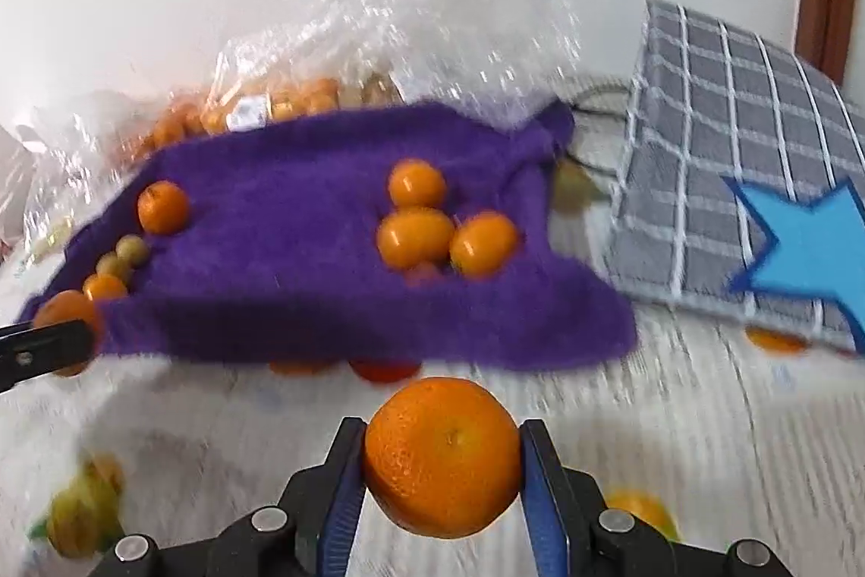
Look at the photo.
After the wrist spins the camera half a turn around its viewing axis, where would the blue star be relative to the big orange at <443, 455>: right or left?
left
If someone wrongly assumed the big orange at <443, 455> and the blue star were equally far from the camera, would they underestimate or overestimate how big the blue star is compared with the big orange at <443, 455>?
underestimate
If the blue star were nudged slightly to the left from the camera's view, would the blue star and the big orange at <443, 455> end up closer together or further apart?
closer together
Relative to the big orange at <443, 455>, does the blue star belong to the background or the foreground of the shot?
the background
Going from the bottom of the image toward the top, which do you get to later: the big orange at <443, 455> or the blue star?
the blue star
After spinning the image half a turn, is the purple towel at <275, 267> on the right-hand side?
yes
